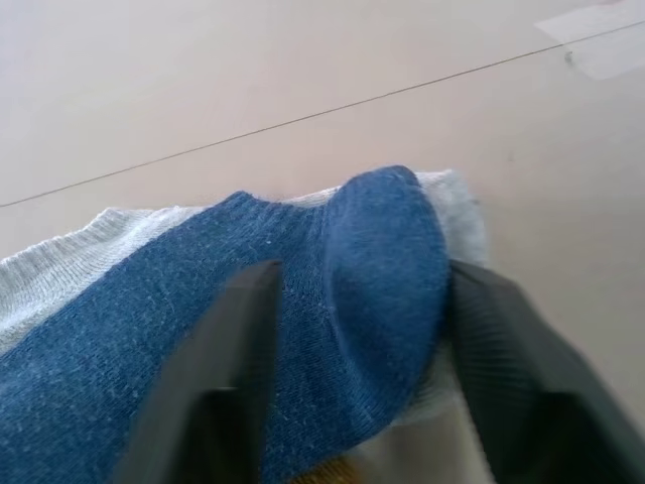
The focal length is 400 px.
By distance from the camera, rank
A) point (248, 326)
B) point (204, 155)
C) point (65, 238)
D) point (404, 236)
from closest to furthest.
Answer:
point (248, 326) → point (404, 236) → point (65, 238) → point (204, 155)

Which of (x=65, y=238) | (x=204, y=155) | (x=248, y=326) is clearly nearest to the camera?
(x=248, y=326)

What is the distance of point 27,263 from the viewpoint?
5.42 inches

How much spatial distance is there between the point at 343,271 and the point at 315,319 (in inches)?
0.63

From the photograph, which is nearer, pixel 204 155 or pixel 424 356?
pixel 424 356

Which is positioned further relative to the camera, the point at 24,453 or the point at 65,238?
the point at 65,238

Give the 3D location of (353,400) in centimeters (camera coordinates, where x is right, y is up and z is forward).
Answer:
(0.7, -3.6, 9.1)

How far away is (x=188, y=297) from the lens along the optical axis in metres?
0.106

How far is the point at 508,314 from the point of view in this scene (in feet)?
0.237

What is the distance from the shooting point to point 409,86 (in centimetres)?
21.3

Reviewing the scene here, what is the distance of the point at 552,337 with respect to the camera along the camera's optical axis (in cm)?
6.9

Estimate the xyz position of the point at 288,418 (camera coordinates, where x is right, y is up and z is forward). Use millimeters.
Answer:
(-8, -41, 92)

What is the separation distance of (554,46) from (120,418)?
25.6 centimetres

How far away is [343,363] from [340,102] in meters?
0.158

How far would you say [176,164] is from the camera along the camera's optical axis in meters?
0.210

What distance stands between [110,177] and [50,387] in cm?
14.7

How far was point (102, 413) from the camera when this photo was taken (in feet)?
0.287

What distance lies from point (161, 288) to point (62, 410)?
35 mm

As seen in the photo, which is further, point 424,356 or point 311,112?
point 311,112

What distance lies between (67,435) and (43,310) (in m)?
0.055

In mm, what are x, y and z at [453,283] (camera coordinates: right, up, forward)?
(27, -9, 84)

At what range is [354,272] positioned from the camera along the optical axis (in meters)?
0.097

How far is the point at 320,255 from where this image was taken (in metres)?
0.115
